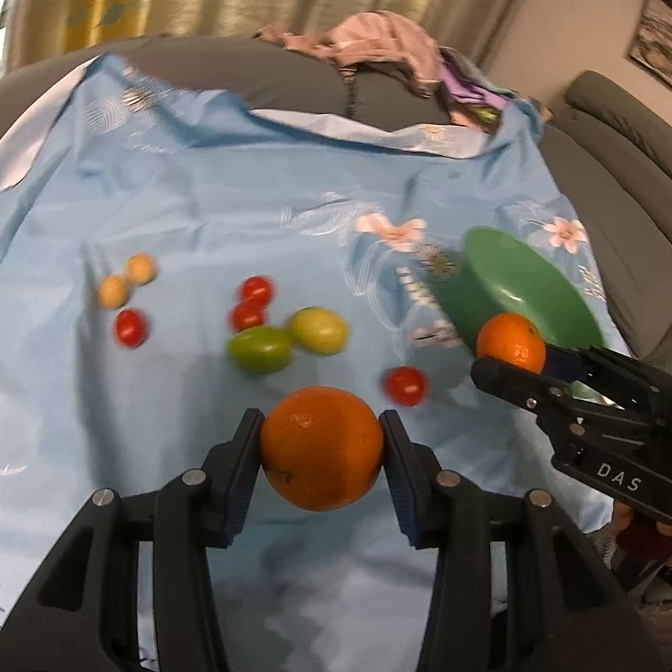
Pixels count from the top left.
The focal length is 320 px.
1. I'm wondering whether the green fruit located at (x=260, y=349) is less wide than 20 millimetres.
No.
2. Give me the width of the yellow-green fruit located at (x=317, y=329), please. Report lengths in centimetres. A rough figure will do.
5 centimetres wide.
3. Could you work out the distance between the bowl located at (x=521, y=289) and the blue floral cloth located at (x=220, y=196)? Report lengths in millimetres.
~391 millimetres
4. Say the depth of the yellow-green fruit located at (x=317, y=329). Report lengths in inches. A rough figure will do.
I'd say 9 inches.
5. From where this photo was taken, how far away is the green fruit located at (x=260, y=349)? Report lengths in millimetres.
That's 204 millimetres.
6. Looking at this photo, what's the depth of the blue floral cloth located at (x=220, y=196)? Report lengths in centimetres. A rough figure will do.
It's roughly 33 centimetres from the lens.
